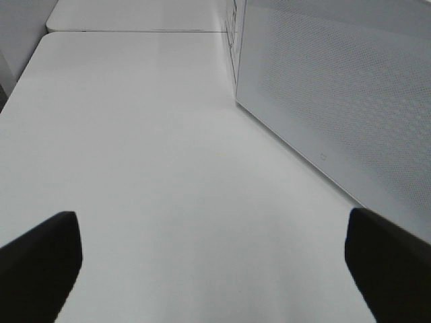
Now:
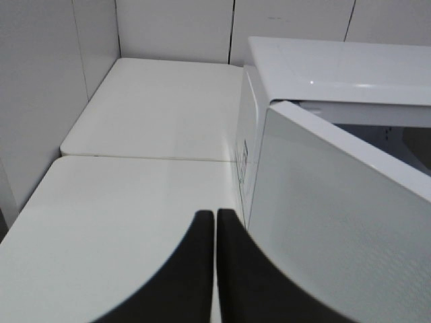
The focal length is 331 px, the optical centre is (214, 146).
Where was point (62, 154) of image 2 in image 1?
[49, 30]
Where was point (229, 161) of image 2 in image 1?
[219, 31]
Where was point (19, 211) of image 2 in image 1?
[16, 81]
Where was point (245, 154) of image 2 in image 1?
[234, 12]
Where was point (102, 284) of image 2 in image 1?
[105, 135]
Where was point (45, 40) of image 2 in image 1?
out of view
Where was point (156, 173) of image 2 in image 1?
[146, 46]
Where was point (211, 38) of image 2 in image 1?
out of view
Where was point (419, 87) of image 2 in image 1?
out of view
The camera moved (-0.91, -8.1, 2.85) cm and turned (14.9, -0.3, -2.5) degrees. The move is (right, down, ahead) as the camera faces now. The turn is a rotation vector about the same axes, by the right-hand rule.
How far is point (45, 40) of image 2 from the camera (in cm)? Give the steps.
Match in image 1: out of view, so can't triangulate
Estimated depth ≈ 61.7 cm
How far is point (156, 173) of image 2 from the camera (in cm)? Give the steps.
Match in image 1: (146, 46)
Lens distortion: small
Without the rotation = (146, 46) rotated by (-14.9, 0.3, 2.5) degrees = (153, 132)
Parallax in y = 132 − 173 = -41 px
Pixels from centre = 132 − 146 = -14 px
Depth = (focal length × move down − pixels from centre × move ahead) ÷ parallax = (331 × (-8.1) − (-14) × 2.85) ÷ (-41) = (-2681.1 − (-39.9)) ÷ (-41) = -2641.2 ÷ (-41) = 64.4 cm
